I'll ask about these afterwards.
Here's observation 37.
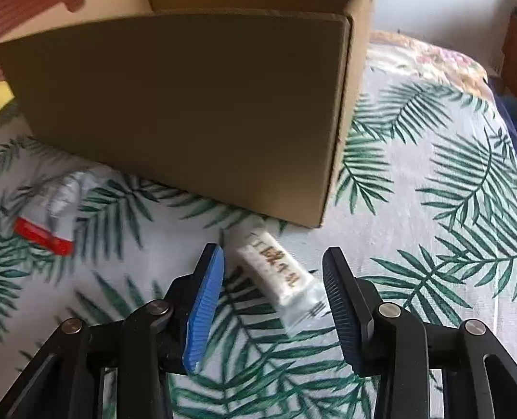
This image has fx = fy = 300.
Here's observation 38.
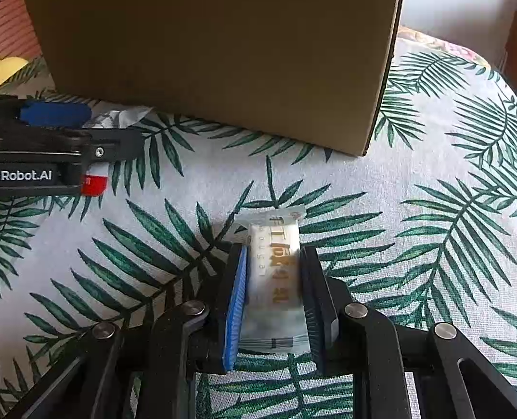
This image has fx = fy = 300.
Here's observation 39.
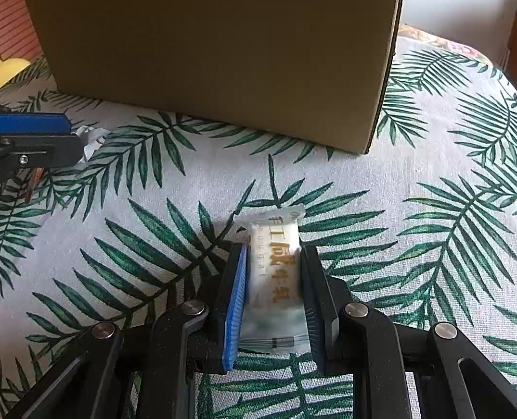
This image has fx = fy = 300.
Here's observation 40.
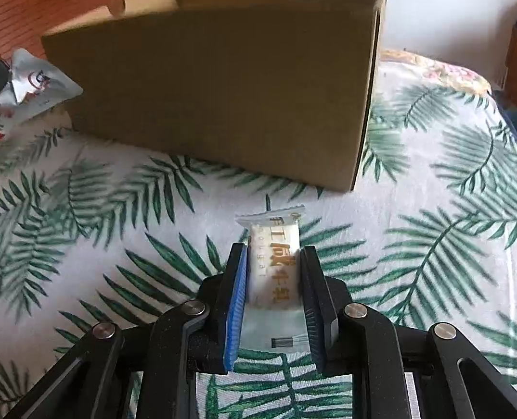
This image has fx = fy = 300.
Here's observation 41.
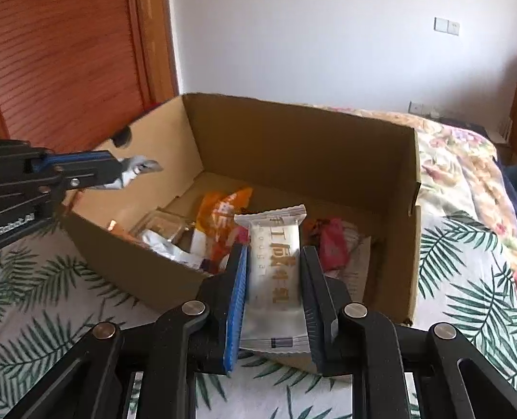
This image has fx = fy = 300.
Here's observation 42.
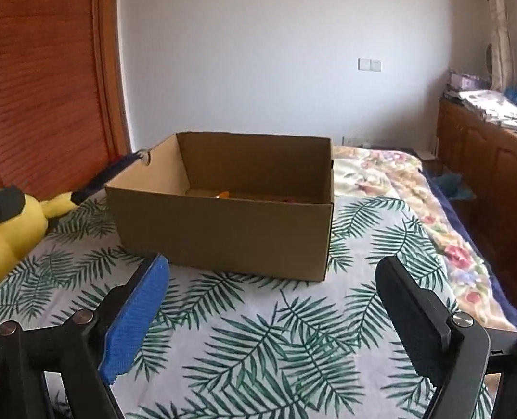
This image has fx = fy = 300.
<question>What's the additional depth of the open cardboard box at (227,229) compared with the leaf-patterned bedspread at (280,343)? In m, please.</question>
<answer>0.055 metres.</answer>
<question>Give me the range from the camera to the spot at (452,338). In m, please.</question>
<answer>0.065 metres.</answer>
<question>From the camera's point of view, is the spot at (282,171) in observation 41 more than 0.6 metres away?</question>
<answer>No.</answer>
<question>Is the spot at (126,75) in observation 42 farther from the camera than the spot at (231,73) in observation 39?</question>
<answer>Yes.</answer>
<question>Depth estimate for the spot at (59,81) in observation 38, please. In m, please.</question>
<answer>0.226 metres.</answer>
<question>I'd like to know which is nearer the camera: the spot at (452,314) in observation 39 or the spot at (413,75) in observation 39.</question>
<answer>The spot at (452,314) in observation 39.</answer>
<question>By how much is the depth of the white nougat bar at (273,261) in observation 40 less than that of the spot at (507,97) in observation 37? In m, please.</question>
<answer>0.942 metres.</answer>
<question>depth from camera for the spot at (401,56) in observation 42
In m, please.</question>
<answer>1.717 metres.</answer>
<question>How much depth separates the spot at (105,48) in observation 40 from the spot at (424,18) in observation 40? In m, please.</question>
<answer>1.183 metres.</answer>
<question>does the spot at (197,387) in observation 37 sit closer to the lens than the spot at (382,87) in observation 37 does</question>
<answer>Yes.</answer>
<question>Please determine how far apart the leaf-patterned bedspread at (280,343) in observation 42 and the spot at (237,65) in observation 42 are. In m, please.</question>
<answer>2.035 metres.</answer>
